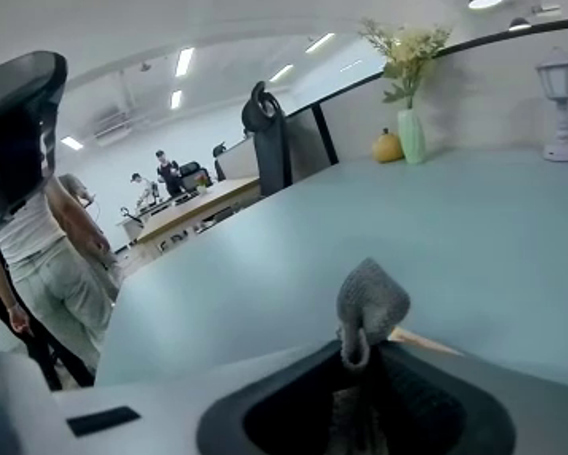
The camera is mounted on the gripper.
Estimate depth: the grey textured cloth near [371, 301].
9.6 centimeters
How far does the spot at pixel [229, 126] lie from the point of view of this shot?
544.3 centimeters
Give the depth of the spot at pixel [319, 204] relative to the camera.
48.4 centimeters
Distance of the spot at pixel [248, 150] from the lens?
163.3 centimeters
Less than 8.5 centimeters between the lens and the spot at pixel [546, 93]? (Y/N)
N
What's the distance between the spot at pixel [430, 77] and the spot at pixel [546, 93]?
29.8 centimeters
